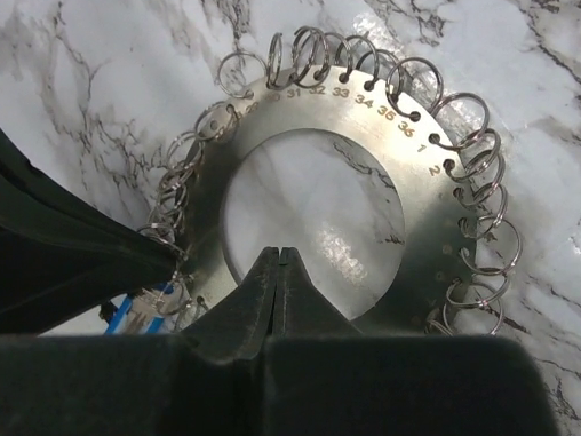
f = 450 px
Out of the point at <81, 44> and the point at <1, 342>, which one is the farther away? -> The point at <81, 44>.
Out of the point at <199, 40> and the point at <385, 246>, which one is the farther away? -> The point at <199, 40>.
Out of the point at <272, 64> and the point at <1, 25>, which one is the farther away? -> The point at <1, 25>.
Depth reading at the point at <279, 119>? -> Around 20.1 centimetres.
